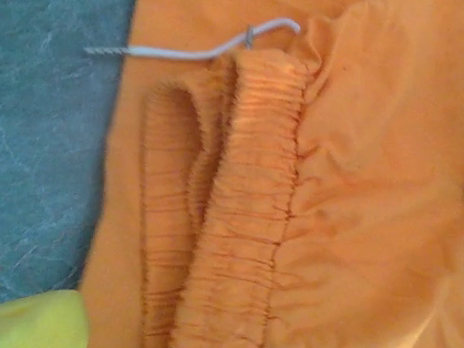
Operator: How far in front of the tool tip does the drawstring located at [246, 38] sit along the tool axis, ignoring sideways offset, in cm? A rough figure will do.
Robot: 17 cm
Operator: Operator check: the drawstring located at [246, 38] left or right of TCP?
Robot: Left
